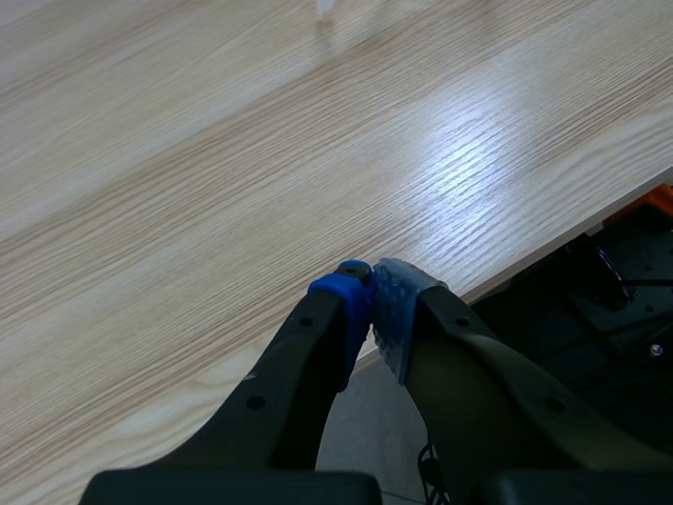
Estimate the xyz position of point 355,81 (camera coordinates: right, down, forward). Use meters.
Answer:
(0.011, -0.123, 0.282)

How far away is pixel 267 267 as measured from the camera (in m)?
0.229

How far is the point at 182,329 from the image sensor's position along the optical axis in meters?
0.222

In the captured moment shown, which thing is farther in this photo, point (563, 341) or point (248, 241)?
point (563, 341)

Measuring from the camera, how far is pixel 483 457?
74 millimetres

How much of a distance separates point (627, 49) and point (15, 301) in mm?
405

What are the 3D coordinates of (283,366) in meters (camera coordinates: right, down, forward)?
(-0.010, 0.019, 0.074)

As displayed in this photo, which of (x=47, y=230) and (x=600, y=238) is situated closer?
(x=47, y=230)

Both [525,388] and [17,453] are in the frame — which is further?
[17,453]

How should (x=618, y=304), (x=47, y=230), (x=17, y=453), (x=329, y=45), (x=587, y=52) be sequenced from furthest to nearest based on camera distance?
1. (x=618, y=304)
2. (x=329, y=45)
3. (x=47, y=230)
4. (x=587, y=52)
5. (x=17, y=453)

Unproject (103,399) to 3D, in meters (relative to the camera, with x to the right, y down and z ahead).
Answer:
(-0.123, 0.072, 0.213)

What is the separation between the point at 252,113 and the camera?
0.956 ft

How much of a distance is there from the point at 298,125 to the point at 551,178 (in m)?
0.158

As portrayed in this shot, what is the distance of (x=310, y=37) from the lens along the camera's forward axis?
31.7cm

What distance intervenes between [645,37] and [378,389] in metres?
0.796

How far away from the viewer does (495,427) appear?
7.1 centimetres

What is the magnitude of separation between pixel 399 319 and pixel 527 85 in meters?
0.211

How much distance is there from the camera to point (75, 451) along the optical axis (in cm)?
20.3

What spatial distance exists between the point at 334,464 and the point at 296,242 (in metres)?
0.772

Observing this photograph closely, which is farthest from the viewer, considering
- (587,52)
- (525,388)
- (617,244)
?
(617,244)

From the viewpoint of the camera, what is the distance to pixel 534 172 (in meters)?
0.220

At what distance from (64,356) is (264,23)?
28.9 centimetres

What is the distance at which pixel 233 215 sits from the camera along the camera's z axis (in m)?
0.252
